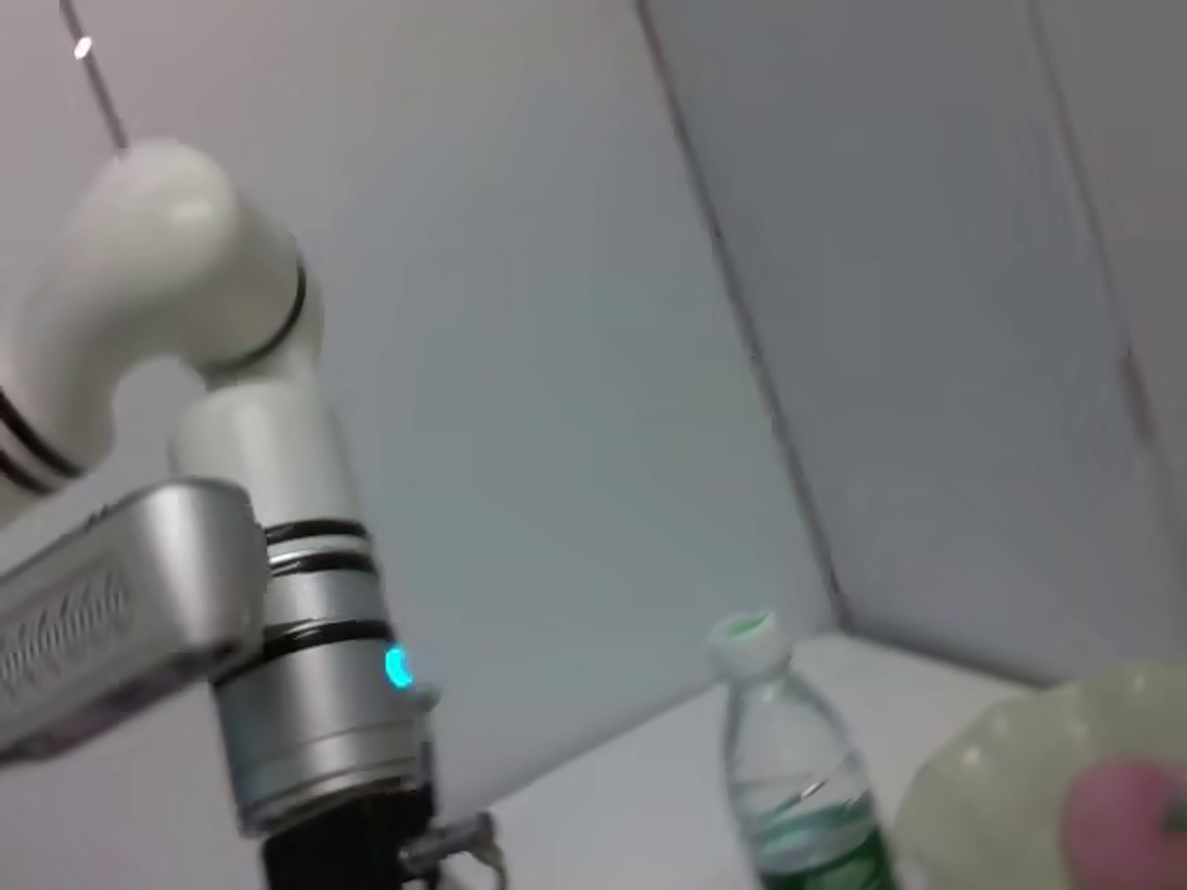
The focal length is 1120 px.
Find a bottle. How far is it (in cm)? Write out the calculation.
Position in the image: (792, 785)
Endpoints: (726, 776), (849, 743)
Size in pixels = √((849 − 726)² + (776 − 743)²) = 127 px
Real size ≈ 5.3 cm
Depth = focal length × real size / size in pixels = 1120 × 5.3 / 127 = 46.7 cm
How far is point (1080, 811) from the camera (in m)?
0.493
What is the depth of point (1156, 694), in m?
0.560
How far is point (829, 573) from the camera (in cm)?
94.6
